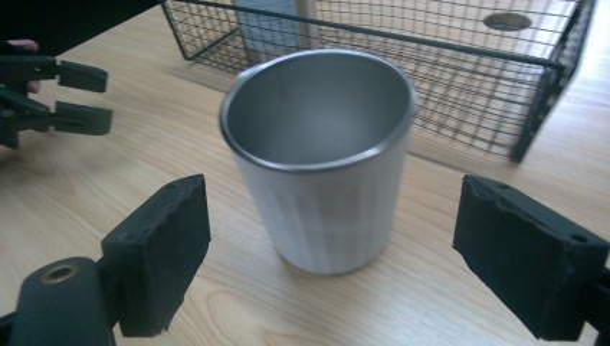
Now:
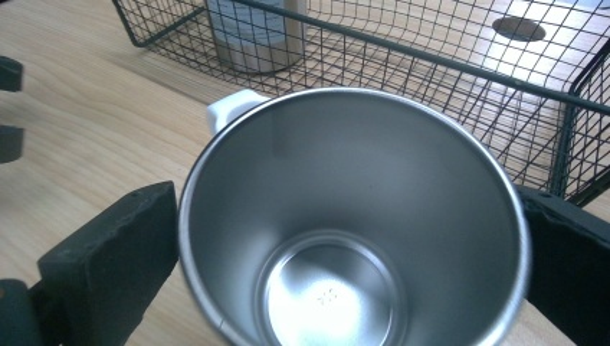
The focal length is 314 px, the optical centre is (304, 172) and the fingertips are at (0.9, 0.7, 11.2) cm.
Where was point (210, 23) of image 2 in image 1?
[241, 33]
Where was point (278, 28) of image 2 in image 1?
[289, 29]
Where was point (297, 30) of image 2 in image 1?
[306, 31]
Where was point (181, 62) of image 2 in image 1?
[221, 69]
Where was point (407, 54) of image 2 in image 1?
[396, 39]
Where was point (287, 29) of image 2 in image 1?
[297, 30]
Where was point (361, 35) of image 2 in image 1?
[358, 28]
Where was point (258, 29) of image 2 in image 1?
[275, 33]
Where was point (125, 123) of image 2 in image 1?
[180, 114]
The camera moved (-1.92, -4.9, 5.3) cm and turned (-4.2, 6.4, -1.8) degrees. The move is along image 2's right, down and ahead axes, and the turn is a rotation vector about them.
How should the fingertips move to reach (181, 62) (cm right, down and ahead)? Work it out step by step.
Same point in image 1: (221, 69)
Lens distortion: small
With the camera's turn undone = (221, 69) rotated by (4.2, -6.4, 1.8) degrees = (183, 35)
Shift in y = 35 - 62 = -27 px
Pixels from centre = 35 - 172 = -137 px
Depth = (focal length × move down - pixels from centre × move ahead) / shift = (314 × (-4.9) - (-137) × 5.3) / (-27) = (-1538.6 - (-726.1)) / (-27) = -812.5 / (-27) = 30.1 cm
Right of the camera = (x - centre x) × depth / focal length = (181 - 304) × 30.1 / 314 = -11.8 cm
Down from the camera = (y - centre y) × depth / focal length = (62 - 172) × 30.1 / 314 = -10.5 cm
Offset = (right, down, depth) - fingertips = (-11.8, -10.5, 30.1) - (0.9, 0.7, 11.2) = (-12.7, -11.2, 18.9) cm
If I closed now, would that point be between the fingertips? no
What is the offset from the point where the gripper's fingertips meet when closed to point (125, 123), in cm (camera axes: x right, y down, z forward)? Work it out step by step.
Same point in image 1: (180, 114)
Lens distortion: small
With the camera's turn undone = (180, 114) rotated by (4.2, -6.4, 1.8) degrees = (137, 81)
Shift in y = 81 - 123 = -42 px
Pixels from centre = 81 - 172 = -91 px
Depth = (focal length × move down - pixels from centre × move ahead) / shift = (314 × (-4.9) - (-91) × 5.3) / (-42) = (-1538.6 - (-482.3)) / (-42) = -1056.3 / (-42) = 25.1 cm
Right of the camera = (x - centre x) × depth / focal length = (125 - 304) × 25.1 / 314 = -14.3 cm
Down from the camera = (y - centre y) × depth / focal length = (123 - 172) × 25.1 / 314 = -3.9 cm
Offset = (right, down, depth) - fingertips = (-14.3, -3.9, 25.1) - (0.9, 0.7, 11.2) = (-15.2, -4.6, 13.9) cm
If I closed now, would that point be between the fingertips? no
